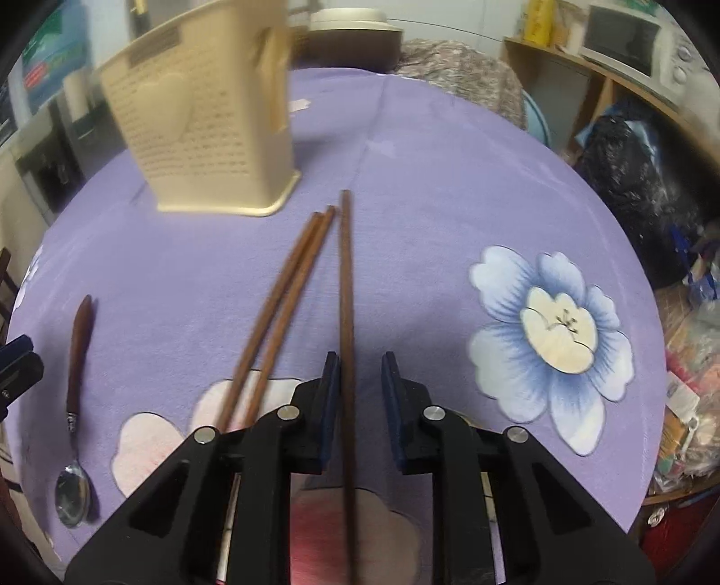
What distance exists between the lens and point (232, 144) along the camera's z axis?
13.9 cm

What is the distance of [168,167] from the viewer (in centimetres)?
15.7

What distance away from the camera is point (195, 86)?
10.2 centimetres

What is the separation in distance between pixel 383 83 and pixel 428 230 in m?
0.367

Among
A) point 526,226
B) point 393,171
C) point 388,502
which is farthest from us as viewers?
point 393,171

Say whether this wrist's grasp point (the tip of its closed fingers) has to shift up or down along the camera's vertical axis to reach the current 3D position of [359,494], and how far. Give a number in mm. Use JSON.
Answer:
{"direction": "down", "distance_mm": 50}

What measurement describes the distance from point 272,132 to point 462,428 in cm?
18.5

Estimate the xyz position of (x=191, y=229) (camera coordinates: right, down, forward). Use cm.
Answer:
(-13.0, -4.8, 18.1)

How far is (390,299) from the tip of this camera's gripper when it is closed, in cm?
4.1

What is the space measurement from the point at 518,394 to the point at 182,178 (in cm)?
26.1

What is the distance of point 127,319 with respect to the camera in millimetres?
137

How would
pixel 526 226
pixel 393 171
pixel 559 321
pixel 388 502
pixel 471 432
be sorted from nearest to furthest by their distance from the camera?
pixel 471 432, pixel 388 502, pixel 559 321, pixel 526 226, pixel 393 171

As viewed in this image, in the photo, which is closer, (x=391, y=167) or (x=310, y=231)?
(x=310, y=231)

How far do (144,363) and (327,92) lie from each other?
431 millimetres

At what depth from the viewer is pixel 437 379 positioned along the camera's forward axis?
0.124 m

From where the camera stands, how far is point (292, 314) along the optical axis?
142mm

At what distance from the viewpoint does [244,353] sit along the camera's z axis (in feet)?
0.415

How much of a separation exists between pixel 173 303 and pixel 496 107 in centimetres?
79.9

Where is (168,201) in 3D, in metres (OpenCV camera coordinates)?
(-0.168, -0.078, 0.190)

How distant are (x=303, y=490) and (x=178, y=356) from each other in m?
0.096

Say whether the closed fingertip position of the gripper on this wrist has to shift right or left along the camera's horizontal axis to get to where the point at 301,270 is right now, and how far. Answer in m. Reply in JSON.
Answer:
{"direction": "left", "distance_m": 0.035}

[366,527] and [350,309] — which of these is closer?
[366,527]

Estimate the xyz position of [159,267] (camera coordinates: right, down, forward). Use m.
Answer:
(-0.144, -0.017, 0.161)

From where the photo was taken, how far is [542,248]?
0.173m

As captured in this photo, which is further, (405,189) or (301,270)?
(405,189)

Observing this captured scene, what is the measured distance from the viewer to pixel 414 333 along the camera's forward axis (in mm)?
138

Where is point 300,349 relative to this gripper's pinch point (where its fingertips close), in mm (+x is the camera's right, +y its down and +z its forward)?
(-30, -8, 3)
